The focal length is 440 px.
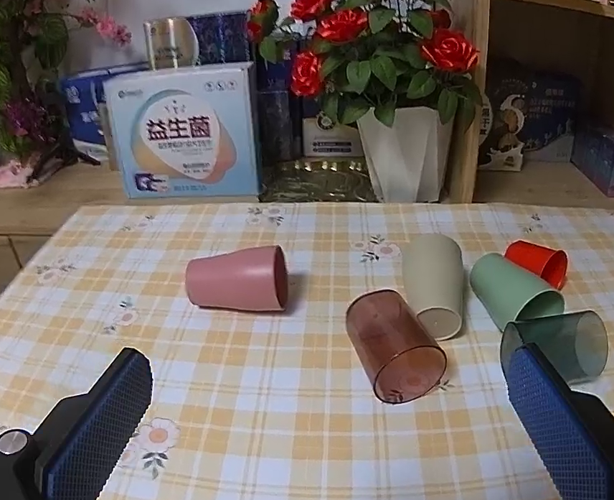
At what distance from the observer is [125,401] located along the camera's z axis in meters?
0.097

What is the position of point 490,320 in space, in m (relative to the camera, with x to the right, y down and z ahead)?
(0.205, 0.082, 0.463)

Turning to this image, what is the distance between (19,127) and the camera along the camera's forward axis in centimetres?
91.8

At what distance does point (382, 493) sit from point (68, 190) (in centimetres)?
89.2

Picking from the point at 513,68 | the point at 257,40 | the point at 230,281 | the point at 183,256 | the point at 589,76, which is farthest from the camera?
the point at 589,76

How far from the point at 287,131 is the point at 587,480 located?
2.894 feet

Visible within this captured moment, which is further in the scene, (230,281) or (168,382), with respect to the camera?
(230,281)

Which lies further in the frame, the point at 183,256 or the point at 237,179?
the point at 237,179

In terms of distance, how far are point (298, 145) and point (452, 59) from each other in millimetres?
468

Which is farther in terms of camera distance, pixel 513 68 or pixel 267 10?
pixel 513 68

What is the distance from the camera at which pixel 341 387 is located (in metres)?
0.401

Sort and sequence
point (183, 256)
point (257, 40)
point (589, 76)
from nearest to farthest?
point (183, 256) → point (257, 40) → point (589, 76)

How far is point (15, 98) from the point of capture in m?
0.884

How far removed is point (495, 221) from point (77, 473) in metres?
0.675

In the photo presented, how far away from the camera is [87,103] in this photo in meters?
0.929

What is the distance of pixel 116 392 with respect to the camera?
9.3 cm

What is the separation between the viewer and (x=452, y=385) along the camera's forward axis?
0.392 meters

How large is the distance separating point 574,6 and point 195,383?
0.700 m

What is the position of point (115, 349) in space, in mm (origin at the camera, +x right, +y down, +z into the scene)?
(-211, 111, 447)

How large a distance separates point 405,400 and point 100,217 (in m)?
0.586

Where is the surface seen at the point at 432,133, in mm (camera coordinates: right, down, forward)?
(191, -176, 641)

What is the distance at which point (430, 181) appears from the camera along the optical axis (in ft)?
2.313

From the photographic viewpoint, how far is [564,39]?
2.662 feet
